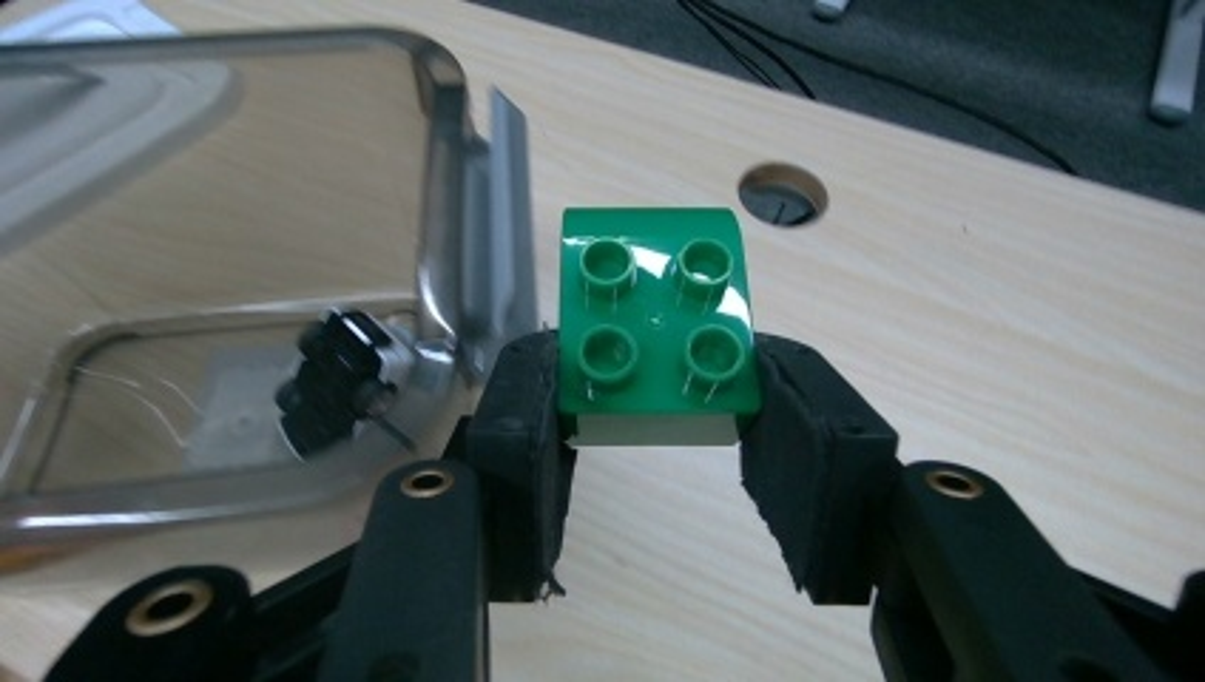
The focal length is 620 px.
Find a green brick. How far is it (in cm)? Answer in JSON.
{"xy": [657, 373], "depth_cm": 9.4}
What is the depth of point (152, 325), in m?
0.296
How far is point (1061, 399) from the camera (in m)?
0.277
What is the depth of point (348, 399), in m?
0.231
